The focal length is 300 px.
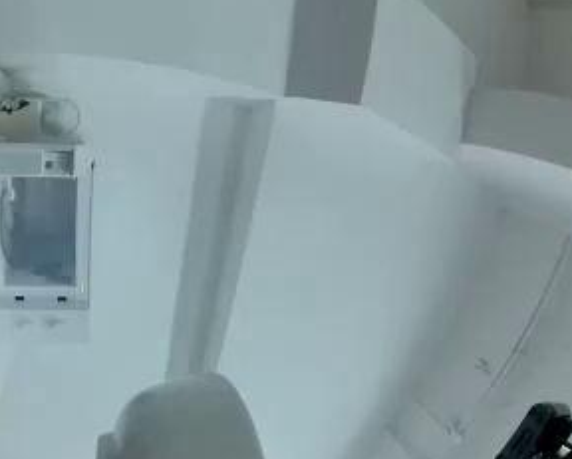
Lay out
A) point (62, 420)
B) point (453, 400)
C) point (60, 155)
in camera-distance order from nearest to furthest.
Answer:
point (60, 155) < point (62, 420) < point (453, 400)

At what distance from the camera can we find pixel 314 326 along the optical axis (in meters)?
1.180

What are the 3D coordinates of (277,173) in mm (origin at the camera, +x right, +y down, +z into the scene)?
(-23, -161, 924)

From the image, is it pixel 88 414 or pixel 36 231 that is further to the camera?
pixel 88 414

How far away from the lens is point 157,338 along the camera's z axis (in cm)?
98.3

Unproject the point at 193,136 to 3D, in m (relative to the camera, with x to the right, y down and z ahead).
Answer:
(-0.262, -0.294, 0.918)

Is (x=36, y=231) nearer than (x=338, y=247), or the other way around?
(x=36, y=231)

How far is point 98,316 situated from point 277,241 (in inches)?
25.57

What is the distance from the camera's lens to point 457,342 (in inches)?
67.30

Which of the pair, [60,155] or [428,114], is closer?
[60,155]

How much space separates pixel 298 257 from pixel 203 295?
0.365 metres

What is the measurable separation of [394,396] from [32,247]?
2.075m

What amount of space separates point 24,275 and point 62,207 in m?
0.177

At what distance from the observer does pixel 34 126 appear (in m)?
0.521

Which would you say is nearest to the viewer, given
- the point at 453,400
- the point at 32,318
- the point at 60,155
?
the point at 60,155

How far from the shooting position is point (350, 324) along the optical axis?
51.07 inches

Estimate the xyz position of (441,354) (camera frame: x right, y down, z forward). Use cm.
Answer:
(100.0, 68.7, 176.0)

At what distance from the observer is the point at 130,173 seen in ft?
2.727

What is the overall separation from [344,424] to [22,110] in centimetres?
201.3

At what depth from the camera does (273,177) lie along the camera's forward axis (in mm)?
921

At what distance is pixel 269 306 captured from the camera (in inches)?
40.46

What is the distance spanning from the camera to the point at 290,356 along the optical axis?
115.9cm

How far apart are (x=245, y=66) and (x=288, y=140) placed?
23.4 centimetres
